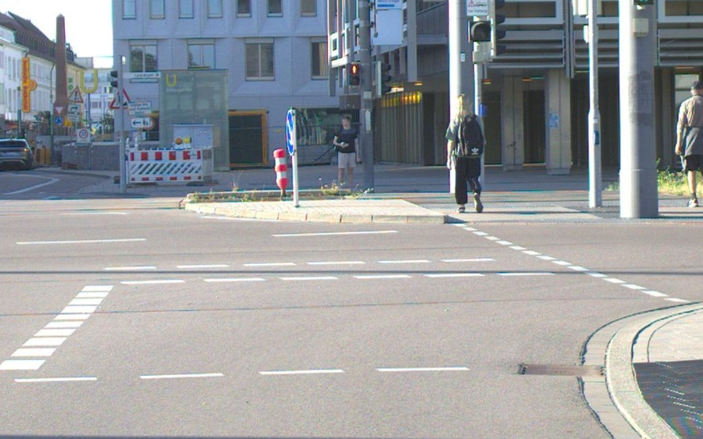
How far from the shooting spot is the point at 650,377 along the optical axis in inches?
527

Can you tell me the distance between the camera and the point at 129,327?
651 inches

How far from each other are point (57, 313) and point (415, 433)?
719 centimetres

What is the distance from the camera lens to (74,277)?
69.9 ft

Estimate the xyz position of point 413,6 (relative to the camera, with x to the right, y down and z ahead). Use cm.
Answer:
(180, -613, 6677)

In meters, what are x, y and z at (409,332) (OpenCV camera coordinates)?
(0.40, 0.77, 15.89)

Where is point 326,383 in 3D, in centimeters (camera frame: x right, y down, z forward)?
(-14, 91, 1295)

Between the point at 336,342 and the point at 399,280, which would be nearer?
the point at 336,342

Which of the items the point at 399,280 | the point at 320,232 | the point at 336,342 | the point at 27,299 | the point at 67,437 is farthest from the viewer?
the point at 320,232

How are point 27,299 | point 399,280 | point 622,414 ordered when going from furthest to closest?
point 399,280, point 27,299, point 622,414

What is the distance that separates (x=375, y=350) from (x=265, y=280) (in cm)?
591

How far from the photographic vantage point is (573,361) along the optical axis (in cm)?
1413

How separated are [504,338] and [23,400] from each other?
4232 millimetres

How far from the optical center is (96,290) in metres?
19.7

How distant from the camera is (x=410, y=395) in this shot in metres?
12.5

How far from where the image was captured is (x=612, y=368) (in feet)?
45.4

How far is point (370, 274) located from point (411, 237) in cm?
518

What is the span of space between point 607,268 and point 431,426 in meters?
11.0

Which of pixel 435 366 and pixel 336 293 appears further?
pixel 336 293

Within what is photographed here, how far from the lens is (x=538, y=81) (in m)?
74.5

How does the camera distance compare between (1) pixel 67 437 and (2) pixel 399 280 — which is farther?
(2) pixel 399 280

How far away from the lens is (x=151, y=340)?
15382mm

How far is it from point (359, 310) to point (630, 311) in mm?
2078
